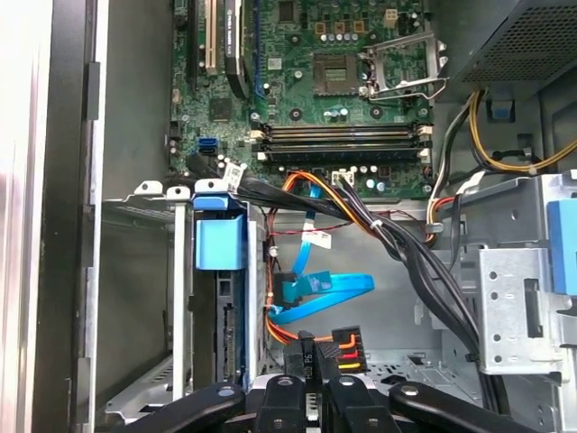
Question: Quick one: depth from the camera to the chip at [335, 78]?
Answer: 0.337 m

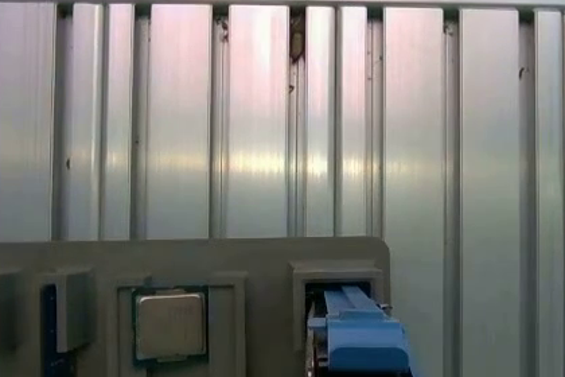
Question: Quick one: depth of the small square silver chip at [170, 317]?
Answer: 0.253 m

